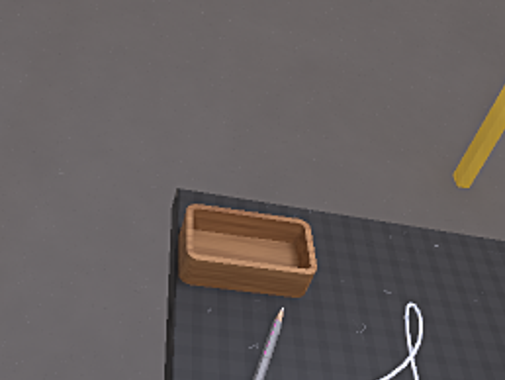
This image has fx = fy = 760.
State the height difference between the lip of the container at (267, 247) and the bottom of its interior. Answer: Approximately 1 inch.
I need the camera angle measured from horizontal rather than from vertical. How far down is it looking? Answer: Approximately 40°.
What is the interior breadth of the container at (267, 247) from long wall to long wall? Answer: Approximately 2 inches.
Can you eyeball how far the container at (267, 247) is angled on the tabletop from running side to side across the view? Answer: Approximately 4°.
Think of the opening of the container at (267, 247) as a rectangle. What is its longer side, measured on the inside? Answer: Approximately 4 inches.
